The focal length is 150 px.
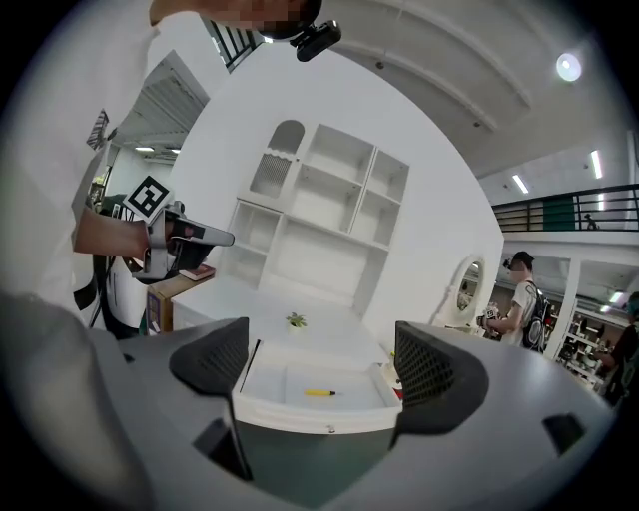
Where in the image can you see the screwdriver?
(319, 393)

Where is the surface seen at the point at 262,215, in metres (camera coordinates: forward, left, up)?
(1.056, 0.426, 0.262)

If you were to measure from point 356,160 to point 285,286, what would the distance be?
44.27 inches

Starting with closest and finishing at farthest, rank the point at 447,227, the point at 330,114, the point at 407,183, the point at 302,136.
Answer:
the point at 302,136
the point at 407,183
the point at 330,114
the point at 447,227

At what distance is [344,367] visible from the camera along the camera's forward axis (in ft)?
1.95

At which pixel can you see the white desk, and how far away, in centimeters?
[271, 304], 77.5 centimeters

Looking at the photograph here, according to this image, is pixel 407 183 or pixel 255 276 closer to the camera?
pixel 407 183

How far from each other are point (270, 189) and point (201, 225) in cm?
67.6

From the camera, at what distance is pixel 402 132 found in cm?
108.1

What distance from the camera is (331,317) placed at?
0.87 metres

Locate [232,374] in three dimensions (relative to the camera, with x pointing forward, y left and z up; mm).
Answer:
(61, 48, -68)

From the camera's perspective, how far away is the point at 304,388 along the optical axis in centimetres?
43.5

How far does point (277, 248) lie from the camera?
3.229 ft

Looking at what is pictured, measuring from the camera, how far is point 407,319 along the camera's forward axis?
118.9 cm

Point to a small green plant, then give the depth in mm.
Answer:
[297, 320], 583 mm

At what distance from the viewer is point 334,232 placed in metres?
0.89

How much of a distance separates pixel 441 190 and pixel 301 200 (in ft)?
4.28

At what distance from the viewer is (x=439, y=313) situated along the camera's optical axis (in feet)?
3.79

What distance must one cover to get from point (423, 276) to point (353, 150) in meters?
1.19

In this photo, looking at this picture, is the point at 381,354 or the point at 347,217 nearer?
the point at 381,354
